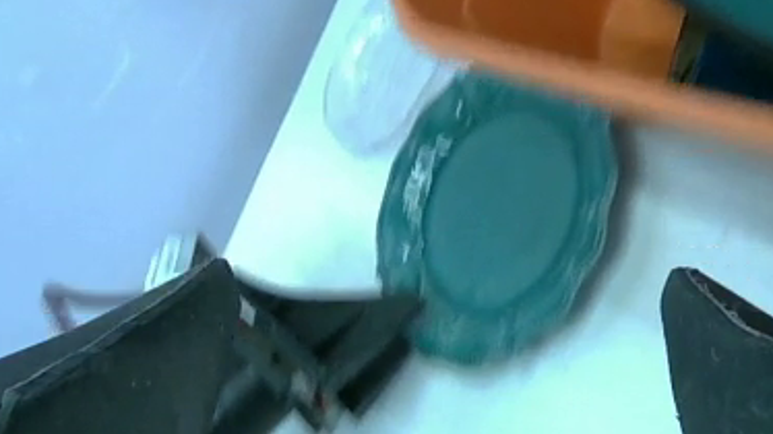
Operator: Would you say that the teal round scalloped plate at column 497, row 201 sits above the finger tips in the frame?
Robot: yes
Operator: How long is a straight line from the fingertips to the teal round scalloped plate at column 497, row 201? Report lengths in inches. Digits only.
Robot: 14.5
